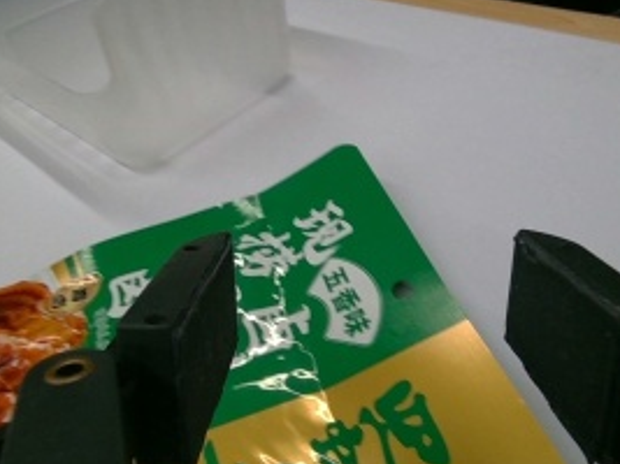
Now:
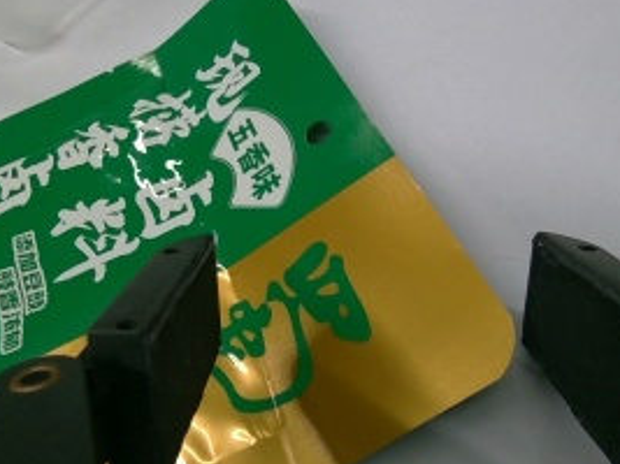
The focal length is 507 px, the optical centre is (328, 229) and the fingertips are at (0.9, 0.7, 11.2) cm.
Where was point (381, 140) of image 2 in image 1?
[456, 305]
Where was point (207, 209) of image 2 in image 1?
[305, 338]
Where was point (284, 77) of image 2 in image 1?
[373, 239]
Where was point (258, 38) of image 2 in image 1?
[351, 202]
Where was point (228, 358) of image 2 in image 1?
out of view
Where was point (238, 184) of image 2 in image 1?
[332, 321]
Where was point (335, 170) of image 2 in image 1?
[416, 323]
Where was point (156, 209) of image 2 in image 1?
[260, 331]
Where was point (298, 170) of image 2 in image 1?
[385, 318]
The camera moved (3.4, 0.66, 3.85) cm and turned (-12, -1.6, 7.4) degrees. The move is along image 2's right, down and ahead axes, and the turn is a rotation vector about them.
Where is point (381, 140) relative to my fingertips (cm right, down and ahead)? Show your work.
Same point in image 1: (456, 305)
Lens distortion: small
Without the rotation = (456, 305) rotated by (12, 1.6, -7.4) degrees = (472, 181)
Disparity in x = 472 - 381 = 91 px
Pixels from centre = 472 - 328 = 144 px
Depth = (focal length · move right - pixels from centre · move ahead) / disparity = (507 · 3.4 - 144 · 3.85) / 91 = (1723.8 - 554.4) / 91 = 1169.4 / 91 = 12.9 cm
Right of the camera = (x - centre x) · depth / focal length = (381 - 328) · 12.9 / 507 = 1.3 cm
Down from the camera = (y - centre y) · depth / focal length = (140 - 229) · 12.9 / 507 = -2.3 cm
From the fingertips = (right, down, depth) - fingertips = (1.3, -2.3, 12.9) - (0.9, 0.7, 11.2) = (0.4, -3.0, 1.7) cm
Between the fingers? no
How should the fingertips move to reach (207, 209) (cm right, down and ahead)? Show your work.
Same point in image 1: (305, 338)
Lens distortion: small
Without the rotation = (305, 338) rotated by (12, 1.6, -7.4) degrees = (327, 232)
Disparity in x = 327 - 207 = 120 px
Pixels from centre = 327 - 328 = -1 px
Depth = (focal length · move right - pixels from centre · move ahead) / disparity = (507 · 3.4 - (-1) · 3.85) / 120 = (1723.8 - (-3.85)) / 120 = 1727.65 / 120 = 14.4 cm
Right of the camera = (x - centre x) · depth / focal length = (207 - 328) · 14.4 / 507 = -3.4 cm
Down from the camera = (y - centre y) · depth / focal length = (209 - 229) · 14.4 / 507 = -0.6 cm
From the fingertips = (right, down, depth) - fingertips = (-3.4, -0.6, 14.4) - (0.9, 0.7, 11.2) = (-4.3, -1.3, 3.2) cm
Between the fingers? no
